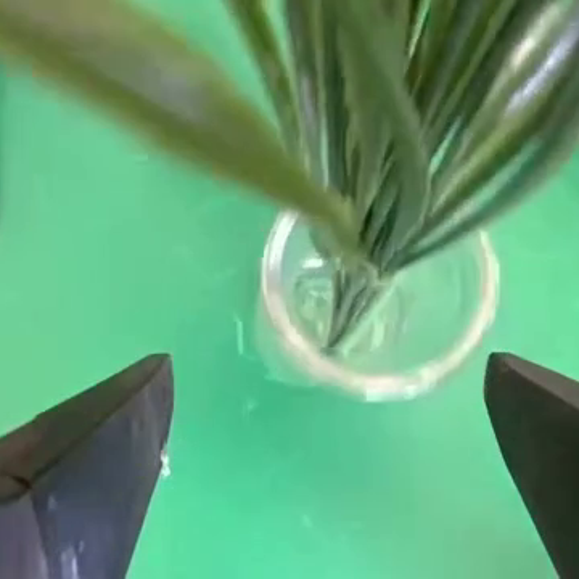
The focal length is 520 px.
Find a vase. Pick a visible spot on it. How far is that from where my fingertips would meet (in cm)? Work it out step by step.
Where the fingertips would meet: pixel (338, 373), depth ≈ 10.9 cm
Vase: pixel (415, 336), depth ≈ 24.7 cm
Forward = object depth − fingertip depth = 24.7 − 10.9 = 13.8 cm
Right of the fingertips ≈ 5.0 cm
Down from the fingertips ≈ 0.6 cm
Total distance = √(forward² + right² + down²) = √(13.8² + 5.0² + 0.6²) = 14.7 cm
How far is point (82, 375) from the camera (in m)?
0.239
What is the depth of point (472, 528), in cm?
23.4
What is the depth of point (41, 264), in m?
0.246
